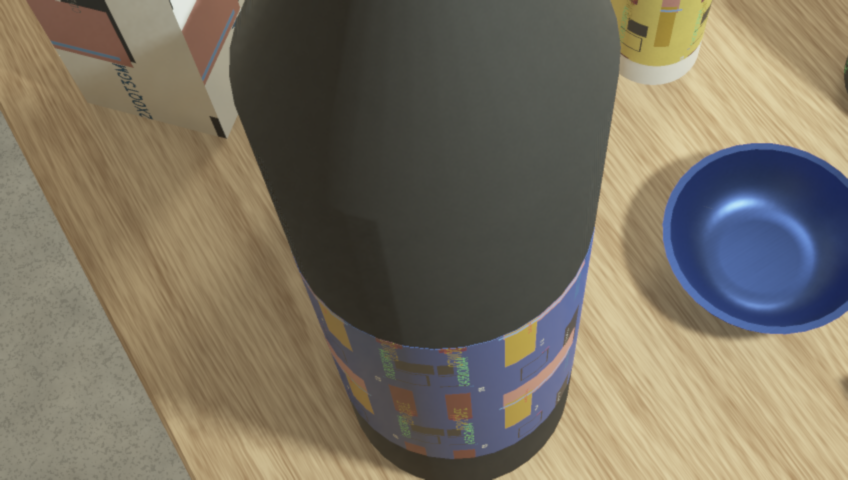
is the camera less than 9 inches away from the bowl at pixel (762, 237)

No.

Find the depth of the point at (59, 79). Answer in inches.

21.7

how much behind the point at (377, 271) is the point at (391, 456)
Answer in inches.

6.9

